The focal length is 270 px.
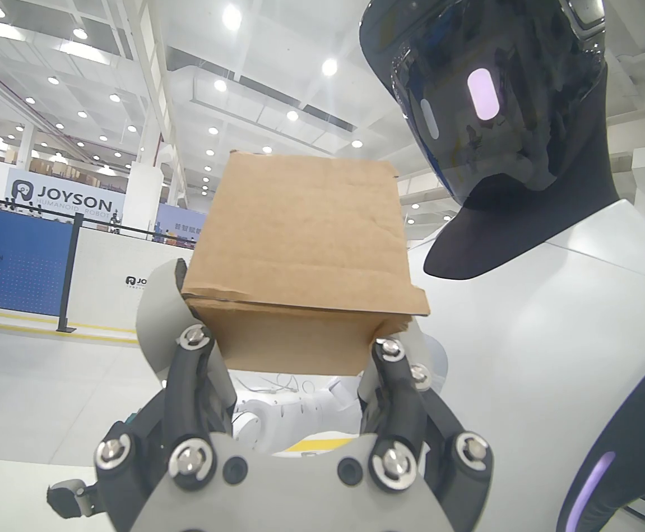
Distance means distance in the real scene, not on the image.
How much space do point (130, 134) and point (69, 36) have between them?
181.0cm

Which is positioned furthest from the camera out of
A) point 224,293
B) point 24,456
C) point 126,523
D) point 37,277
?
point 37,277

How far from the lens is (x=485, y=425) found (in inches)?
7.19

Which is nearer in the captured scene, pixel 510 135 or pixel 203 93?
pixel 510 135

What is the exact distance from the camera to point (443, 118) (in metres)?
0.244

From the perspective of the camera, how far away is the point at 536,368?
17.4 centimetres

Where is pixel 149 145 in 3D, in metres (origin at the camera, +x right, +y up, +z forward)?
(-3.282, 2.316, 4.836)

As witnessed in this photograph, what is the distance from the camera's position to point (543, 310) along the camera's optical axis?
0.189 m

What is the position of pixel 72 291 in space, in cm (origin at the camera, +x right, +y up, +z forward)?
(-246.4, -24.3, 232.3)

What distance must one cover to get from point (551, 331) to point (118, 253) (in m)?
3.160

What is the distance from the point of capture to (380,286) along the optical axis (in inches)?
3.70

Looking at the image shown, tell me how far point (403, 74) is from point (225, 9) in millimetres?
4566

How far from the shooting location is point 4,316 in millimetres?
2128

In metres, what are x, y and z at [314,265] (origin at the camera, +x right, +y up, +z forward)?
(-0.003, 0.000, 0.095)

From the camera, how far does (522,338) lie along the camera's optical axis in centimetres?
18.7

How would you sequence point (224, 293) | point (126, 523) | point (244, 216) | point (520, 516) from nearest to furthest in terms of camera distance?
point (126, 523)
point (224, 293)
point (244, 216)
point (520, 516)

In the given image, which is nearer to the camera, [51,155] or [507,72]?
[507,72]

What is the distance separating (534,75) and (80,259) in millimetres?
3285

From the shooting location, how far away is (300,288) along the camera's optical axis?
0.291 feet

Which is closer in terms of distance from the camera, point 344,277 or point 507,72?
point 344,277

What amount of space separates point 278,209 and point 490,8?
20.6 centimetres

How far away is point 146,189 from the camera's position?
4.509 meters

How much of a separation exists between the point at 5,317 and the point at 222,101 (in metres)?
4.728
